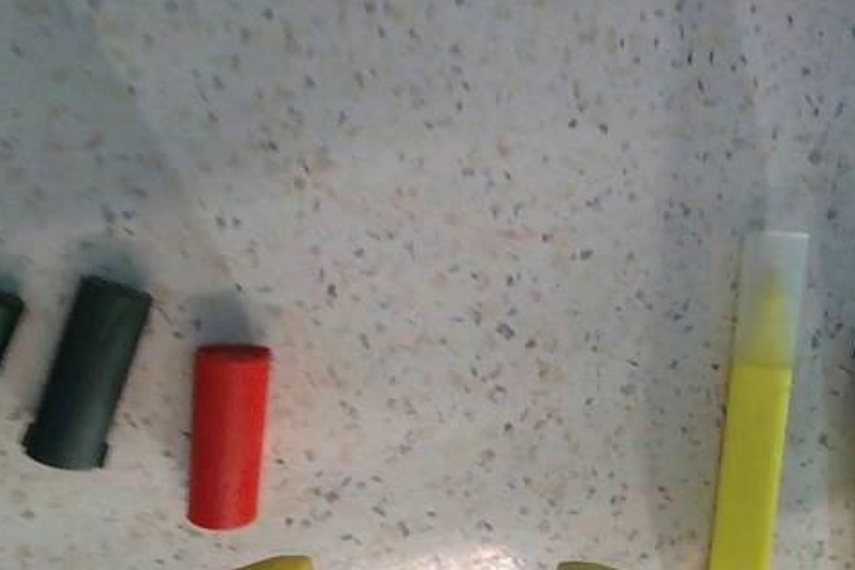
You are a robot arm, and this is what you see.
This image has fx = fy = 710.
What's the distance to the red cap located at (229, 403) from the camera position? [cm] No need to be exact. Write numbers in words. fourteen centimetres
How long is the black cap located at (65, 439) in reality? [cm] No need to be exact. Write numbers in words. four centimetres
